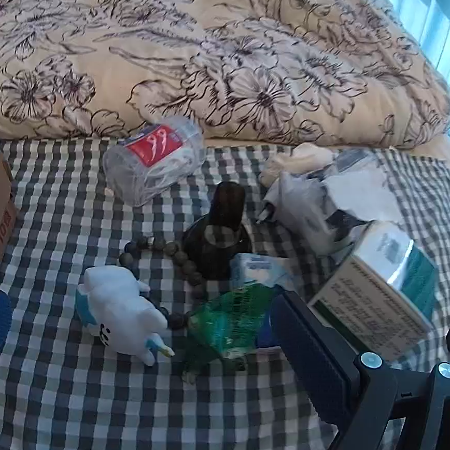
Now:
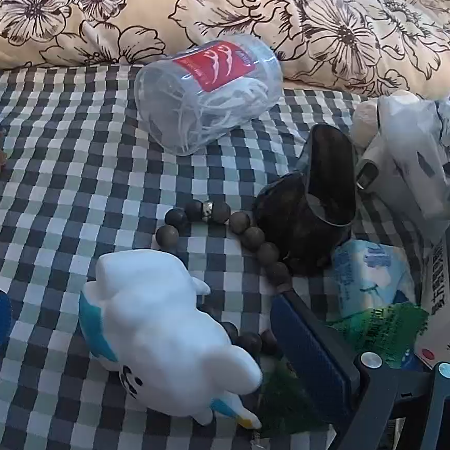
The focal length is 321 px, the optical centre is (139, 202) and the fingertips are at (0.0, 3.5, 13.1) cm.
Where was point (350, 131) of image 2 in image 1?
[261, 177]
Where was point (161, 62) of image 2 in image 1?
[118, 148]
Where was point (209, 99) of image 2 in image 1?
[150, 170]
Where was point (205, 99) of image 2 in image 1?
[147, 170]
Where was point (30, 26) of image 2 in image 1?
[25, 109]
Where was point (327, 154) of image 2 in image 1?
[226, 204]
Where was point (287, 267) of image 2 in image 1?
[202, 275]
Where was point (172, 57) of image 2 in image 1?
[126, 142]
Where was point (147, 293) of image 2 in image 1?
[110, 286]
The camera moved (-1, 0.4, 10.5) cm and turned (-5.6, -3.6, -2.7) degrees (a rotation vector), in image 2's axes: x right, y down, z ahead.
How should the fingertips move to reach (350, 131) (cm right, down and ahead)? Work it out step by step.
Match in image 1: (261, 177)
Lens distortion: too large to triangulate
Estimated depth ≈ 20.3 cm
Right of the camera ≈ 16.3 cm
Down from the camera ≈ -5.4 cm
From the fingertips = (right, down, depth) − fingertips = (16.3, -5.4, 20.3) − (0.0, 3.5, 13.1) = (16.3, -8.9, 7.2) cm
Between the fingers? no
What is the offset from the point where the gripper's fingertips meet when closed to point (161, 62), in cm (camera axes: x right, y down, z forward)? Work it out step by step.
Match in image 1: (118, 148)
Lens distortion: too large to triangulate
Estimated depth ≈ 16.9 cm
Right of the camera ≈ 1.2 cm
Down from the camera ≈ -7.9 cm
From the fingertips = (right, down, depth) − fingertips = (1.2, -7.9, 16.9) − (0.0, 3.5, 13.1) = (1.2, -11.4, 3.8) cm
Between the fingers? no
